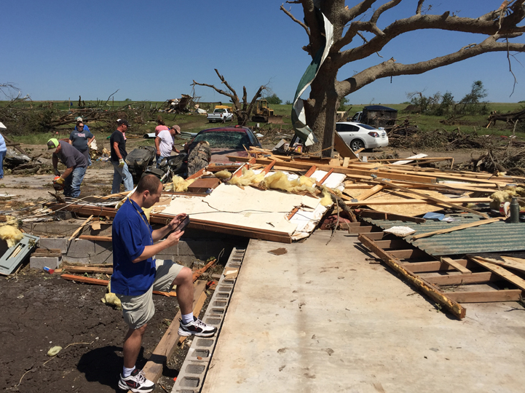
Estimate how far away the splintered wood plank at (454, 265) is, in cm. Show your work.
Edge pixels: (440, 257), (469, 273)
True size ≈ 34.8 cm
Size in the image = sqrt((469 - 440)^2 + (273 - 257)^2) = 33 px
Focal length ≈ 360 px
Depth = focal length * true size / size in the image = 360 * 34.8 / 33 = 379.6 cm
